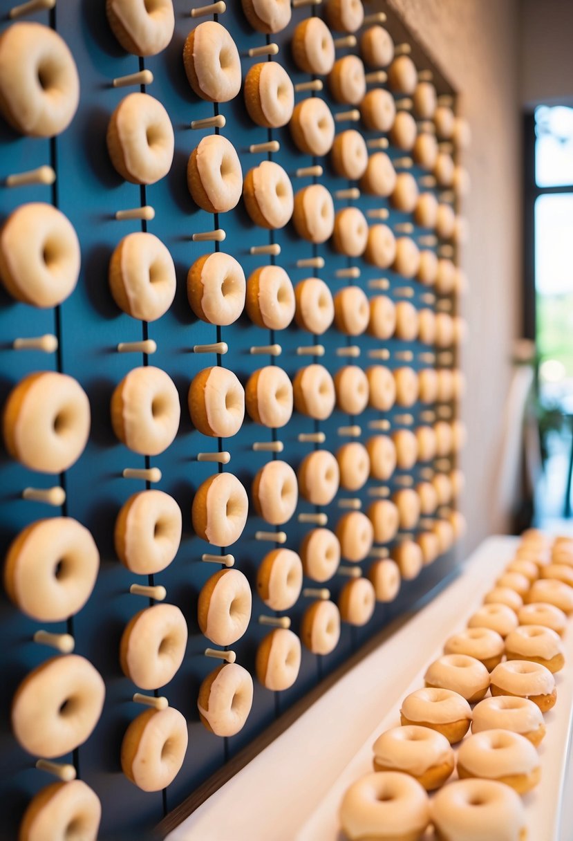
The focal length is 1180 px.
Do you know how wide the pale glazed doughnut at (57,705) is?
=> About 8.3 centimeters
